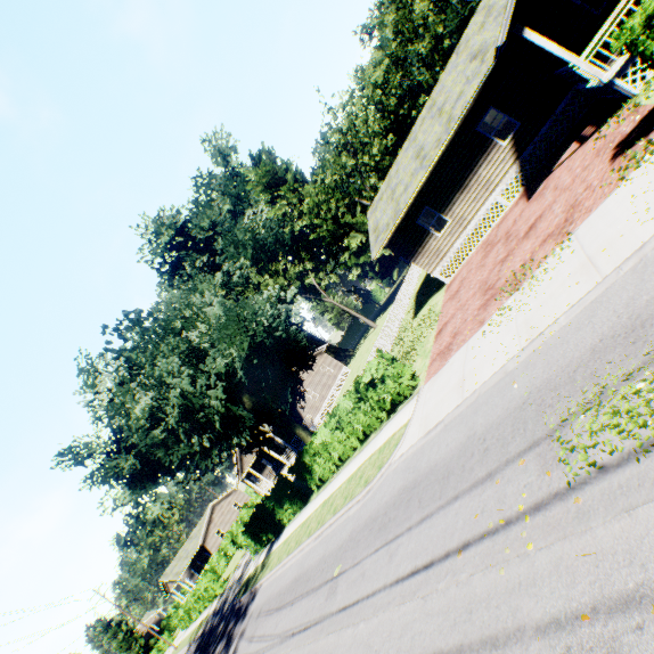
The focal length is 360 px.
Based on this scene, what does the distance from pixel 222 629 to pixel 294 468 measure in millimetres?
12235

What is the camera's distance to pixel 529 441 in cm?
638

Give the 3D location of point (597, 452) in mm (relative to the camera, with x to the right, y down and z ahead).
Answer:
(3608, 1691, 4963)

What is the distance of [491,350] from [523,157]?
1253cm

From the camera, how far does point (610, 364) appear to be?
18.9 feet

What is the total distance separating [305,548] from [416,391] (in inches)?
336

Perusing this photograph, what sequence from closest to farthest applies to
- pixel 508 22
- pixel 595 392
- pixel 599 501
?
1. pixel 599 501
2. pixel 595 392
3. pixel 508 22

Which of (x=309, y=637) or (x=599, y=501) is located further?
(x=309, y=637)

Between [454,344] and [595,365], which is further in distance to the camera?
[454,344]

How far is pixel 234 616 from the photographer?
2116 cm

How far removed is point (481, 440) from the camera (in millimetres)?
7795

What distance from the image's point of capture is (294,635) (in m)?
10.8

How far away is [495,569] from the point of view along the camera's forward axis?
5313mm

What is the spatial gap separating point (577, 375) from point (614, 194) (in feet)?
18.3

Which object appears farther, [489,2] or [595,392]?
[489,2]

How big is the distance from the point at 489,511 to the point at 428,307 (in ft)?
58.0

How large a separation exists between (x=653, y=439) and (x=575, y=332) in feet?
10.1

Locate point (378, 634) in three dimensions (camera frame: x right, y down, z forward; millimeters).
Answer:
(995, 5954, 6899)

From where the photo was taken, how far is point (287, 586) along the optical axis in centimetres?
1464

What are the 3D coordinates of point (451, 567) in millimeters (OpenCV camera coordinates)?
(2122, 4125, 6176)

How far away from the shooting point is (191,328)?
20.4 m

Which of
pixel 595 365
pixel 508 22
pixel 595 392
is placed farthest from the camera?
pixel 508 22

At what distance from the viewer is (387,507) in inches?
398
